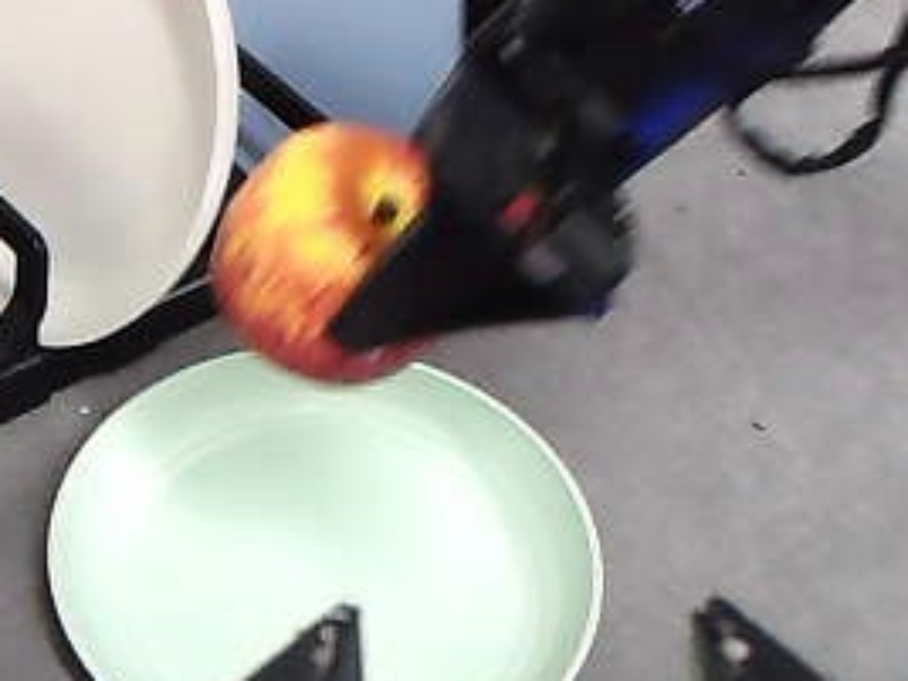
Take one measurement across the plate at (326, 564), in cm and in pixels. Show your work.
True span ~ 20.2 cm
Edges: (57, 495), (597, 626)
Span in the image = sqrt((597 - 57)**2 + (626 - 495)**2) = 556 px
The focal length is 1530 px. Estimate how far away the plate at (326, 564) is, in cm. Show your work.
Distance = focal length * true span / span in the image = 1530 * 20.2 / 556 = 55.6 cm
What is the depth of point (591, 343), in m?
0.70
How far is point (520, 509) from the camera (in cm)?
60.8
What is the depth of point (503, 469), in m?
0.62
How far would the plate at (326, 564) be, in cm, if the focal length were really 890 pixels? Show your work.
Distance = focal length * true span / span in the image = 890 * 20.2 / 556 = 32.3 cm
